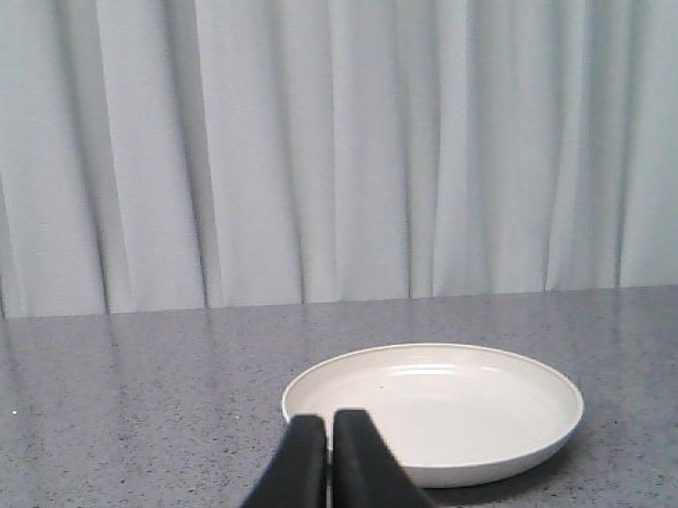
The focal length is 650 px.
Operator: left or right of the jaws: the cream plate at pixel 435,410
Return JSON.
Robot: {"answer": "right"}
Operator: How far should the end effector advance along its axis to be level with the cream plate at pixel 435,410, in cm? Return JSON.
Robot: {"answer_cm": 29.4}
